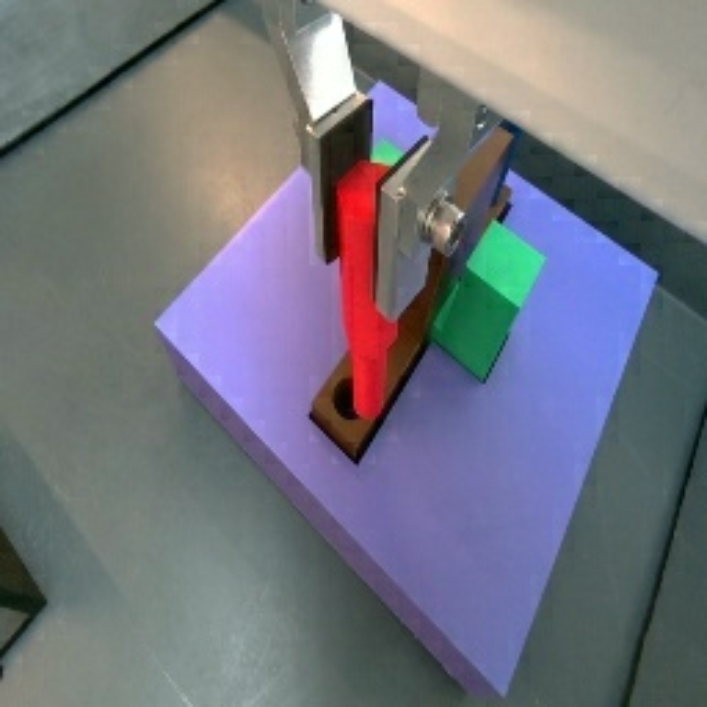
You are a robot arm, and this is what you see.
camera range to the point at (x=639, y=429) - 0.300 m
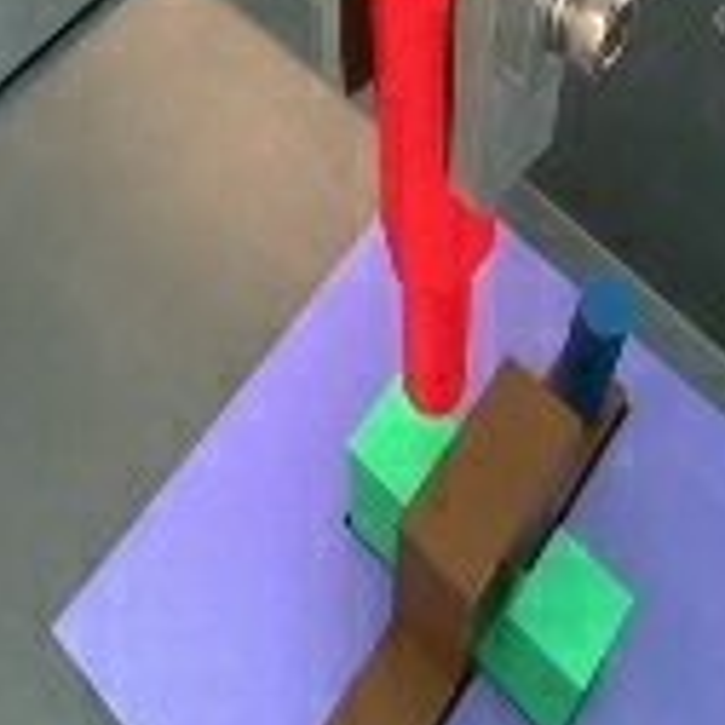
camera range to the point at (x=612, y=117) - 0.432 m
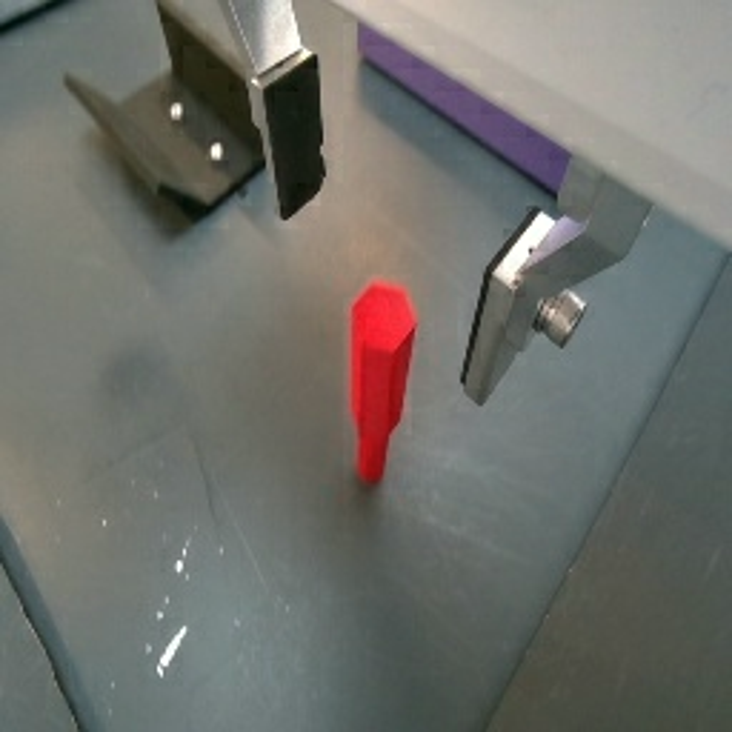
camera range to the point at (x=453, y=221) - 0.308 m
